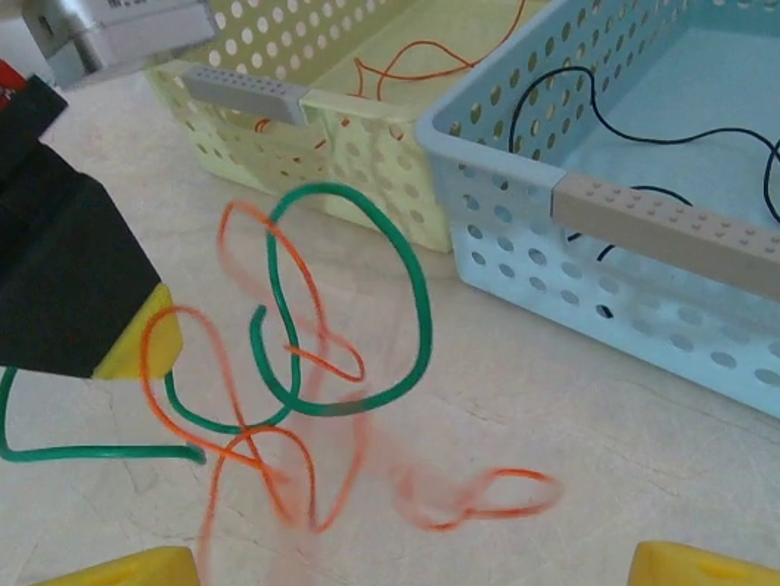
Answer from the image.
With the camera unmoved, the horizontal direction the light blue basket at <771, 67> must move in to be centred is left.
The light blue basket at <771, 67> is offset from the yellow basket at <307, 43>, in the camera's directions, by 28.2 cm right, 5.0 cm down and 6.8 cm back.
